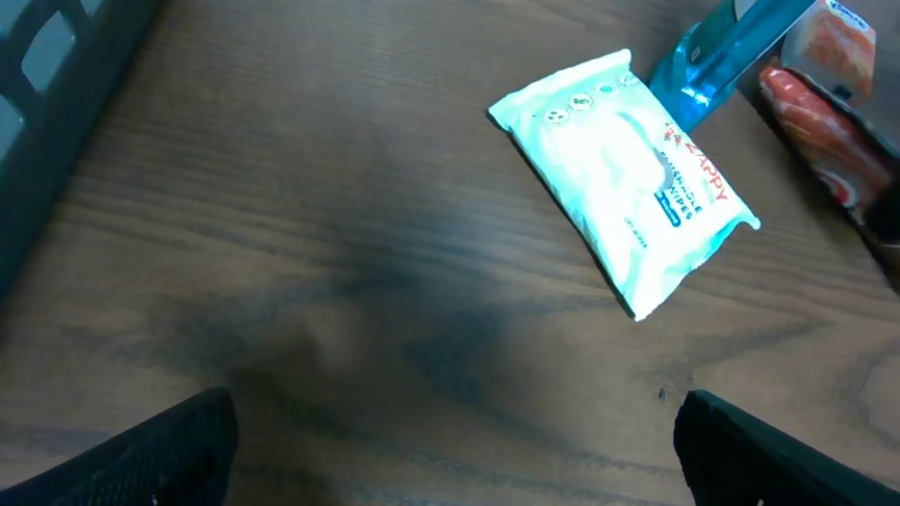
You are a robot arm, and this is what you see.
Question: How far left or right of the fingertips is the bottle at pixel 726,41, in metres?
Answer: 0.136 metres to the right, roughly.

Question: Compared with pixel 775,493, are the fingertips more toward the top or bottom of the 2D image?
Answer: The fingertips are nearer the top of the 2D image than pixel 775,493.

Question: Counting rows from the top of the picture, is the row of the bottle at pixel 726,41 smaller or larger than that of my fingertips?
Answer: The row number is smaller for the bottle at pixel 726,41.

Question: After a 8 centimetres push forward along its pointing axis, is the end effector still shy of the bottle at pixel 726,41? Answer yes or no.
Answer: Yes.

